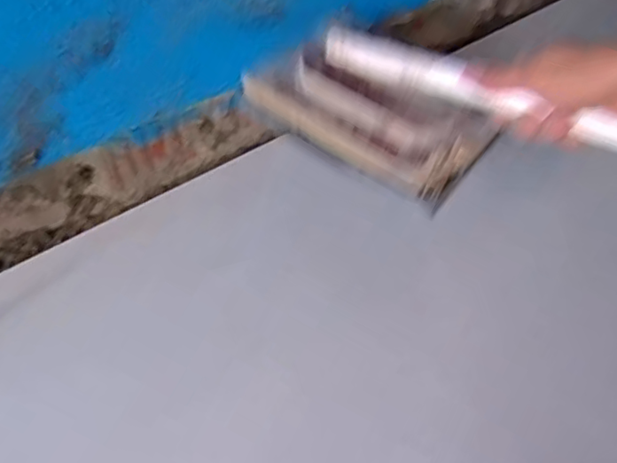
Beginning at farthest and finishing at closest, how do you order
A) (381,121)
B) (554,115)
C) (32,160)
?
(32,160), (381,121), (554,115)

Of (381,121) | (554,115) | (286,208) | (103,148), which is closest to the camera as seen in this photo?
(554,115)

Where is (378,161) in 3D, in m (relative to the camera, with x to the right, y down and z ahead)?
(0.061, -0.060, 0.493)

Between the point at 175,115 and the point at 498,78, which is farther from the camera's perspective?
the point at 175,115

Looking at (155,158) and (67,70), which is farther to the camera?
(155,158)

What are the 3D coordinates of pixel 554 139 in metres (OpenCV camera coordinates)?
(0.200, -0.074, 0.451)

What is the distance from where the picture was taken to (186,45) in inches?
22.83

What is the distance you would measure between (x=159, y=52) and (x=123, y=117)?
0.260 ft

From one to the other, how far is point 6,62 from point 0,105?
0.040 metres

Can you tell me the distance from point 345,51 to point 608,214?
46.5 cm

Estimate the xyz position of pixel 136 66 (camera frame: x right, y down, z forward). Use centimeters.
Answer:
(-16.5, -15.9, 56.2)

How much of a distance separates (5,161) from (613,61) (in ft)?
1.706

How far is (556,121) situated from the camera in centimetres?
43.9

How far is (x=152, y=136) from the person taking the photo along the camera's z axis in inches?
25.98

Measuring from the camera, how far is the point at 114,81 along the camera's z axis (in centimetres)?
55.8

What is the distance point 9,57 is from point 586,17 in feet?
3.406

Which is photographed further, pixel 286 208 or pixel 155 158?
pixel 286 208

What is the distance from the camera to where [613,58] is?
39.6cm

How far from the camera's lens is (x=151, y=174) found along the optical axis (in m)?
0.695

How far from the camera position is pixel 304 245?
2.561 feet

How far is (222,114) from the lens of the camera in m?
0.702

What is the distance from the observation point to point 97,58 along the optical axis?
530 mm

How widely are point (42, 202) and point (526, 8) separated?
2.688ft
